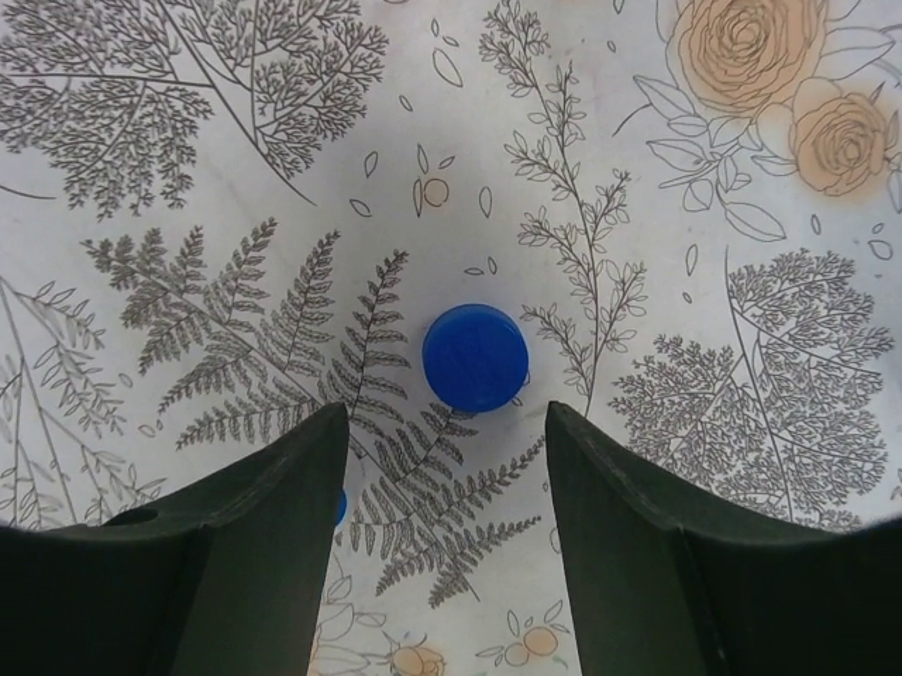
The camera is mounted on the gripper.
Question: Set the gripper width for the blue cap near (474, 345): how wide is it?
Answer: It measures about 2.9 centimetres.

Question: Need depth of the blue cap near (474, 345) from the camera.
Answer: Maybe 15.4 centimetres.

